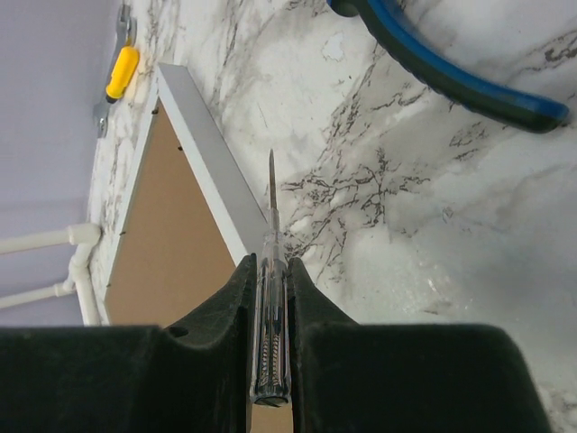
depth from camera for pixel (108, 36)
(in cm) 44.8 centimetres
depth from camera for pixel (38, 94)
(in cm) 46.9 centimetres
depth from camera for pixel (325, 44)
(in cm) 18.1 centimetres
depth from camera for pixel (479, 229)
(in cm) 13.4 centimetres
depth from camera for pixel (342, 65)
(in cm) 17.5 centimetres
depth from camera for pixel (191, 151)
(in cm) 25.5 centimetres
